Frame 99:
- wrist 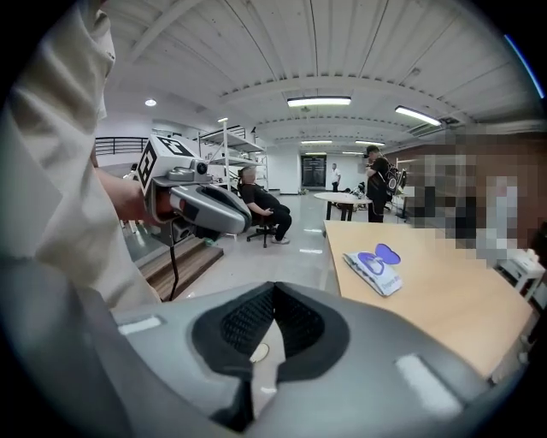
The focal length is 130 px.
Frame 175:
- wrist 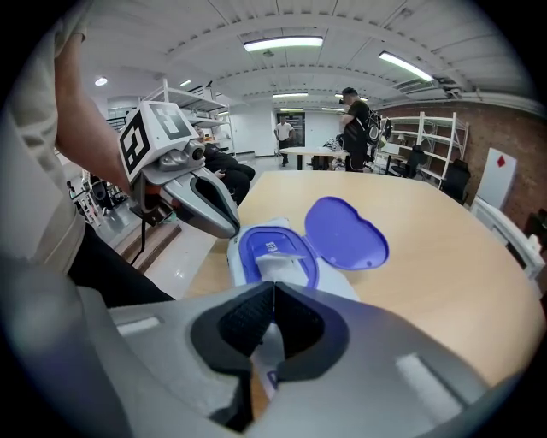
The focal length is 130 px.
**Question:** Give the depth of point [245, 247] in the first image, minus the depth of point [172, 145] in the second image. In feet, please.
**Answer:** 6.6

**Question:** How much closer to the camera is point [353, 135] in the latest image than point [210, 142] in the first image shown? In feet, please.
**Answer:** 3.1

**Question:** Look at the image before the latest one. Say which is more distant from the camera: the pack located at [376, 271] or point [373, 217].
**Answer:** point [373, 217]

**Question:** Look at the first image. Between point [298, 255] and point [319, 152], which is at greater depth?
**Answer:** point [319, 152]

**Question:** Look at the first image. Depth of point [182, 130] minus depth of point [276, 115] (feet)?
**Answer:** 11.0

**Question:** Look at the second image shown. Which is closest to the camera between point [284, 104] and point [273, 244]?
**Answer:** point [273, 244]

